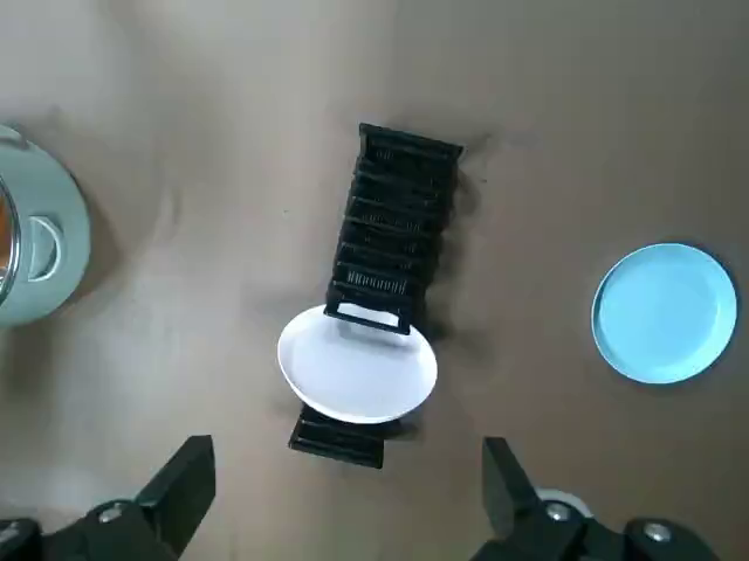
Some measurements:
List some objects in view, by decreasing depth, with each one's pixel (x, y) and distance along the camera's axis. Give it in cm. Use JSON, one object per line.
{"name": "light blue plate", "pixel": [665, 312], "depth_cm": 59.0}
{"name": "black plastic dish rack", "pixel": [398, 212], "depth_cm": 55.9}
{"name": "white plate", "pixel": [346, 372], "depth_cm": 52.1}
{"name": "light green pot", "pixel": [48, 260], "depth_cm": 50.4}

